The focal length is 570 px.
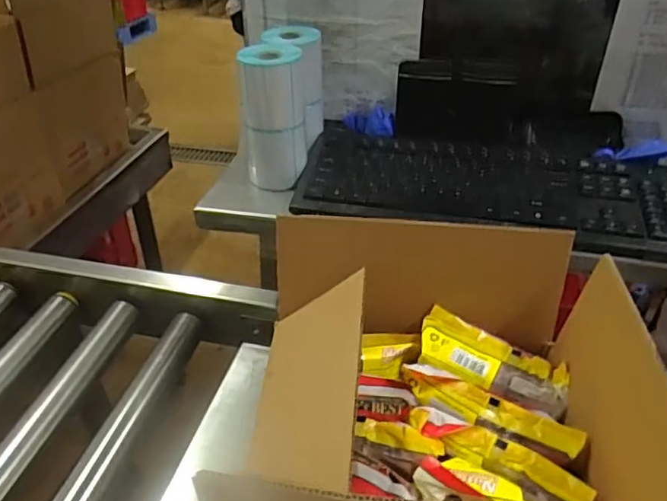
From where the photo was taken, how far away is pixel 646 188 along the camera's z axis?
60.7 cm

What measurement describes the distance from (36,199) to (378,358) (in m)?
0.771

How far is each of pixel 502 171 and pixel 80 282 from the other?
0.624 metres

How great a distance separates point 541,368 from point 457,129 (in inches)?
11.68

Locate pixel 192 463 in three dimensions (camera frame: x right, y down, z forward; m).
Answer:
(-0.155, 0.235, 0.631)

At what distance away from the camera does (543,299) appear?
0.580m

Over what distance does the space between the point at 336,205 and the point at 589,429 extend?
0.319 meters

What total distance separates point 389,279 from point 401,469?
19.6 centimetres

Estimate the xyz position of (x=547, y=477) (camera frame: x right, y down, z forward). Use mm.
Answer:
(174, 184, 465)

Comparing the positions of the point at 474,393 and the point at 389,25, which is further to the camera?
the point at 389,25

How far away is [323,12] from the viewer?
678 mm

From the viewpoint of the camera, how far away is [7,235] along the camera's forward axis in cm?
99.5

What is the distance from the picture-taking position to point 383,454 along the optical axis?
496mm

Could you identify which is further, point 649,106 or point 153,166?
point 153,166

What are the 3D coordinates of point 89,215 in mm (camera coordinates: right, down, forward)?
(-496, -70, 1158)

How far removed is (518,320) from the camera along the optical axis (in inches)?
23.62

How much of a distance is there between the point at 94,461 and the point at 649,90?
2.460 feet

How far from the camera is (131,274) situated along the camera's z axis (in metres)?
0.823

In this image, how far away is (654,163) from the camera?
0.641 m

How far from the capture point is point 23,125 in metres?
0.963

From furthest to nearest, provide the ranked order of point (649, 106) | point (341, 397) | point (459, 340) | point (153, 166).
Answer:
1. point (153, 166)
2. point (649, 106)
3. point (459, 340)
4. point (341, 397)

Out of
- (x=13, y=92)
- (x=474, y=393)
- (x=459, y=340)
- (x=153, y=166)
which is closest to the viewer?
(x=474, y=393)

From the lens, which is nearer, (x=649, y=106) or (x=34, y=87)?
(x=649, y=106)
